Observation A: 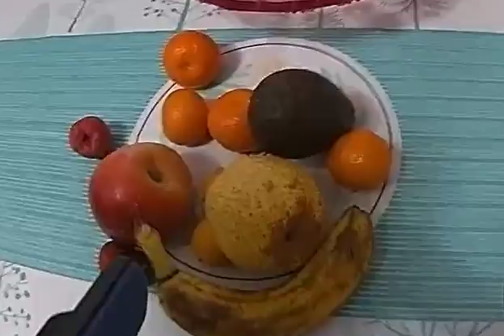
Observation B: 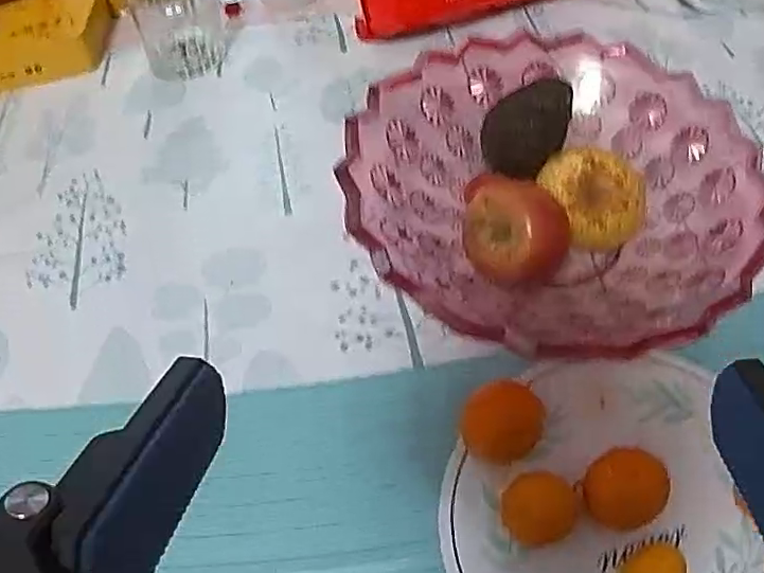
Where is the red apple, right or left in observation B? Right.
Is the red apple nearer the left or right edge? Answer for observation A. Left.
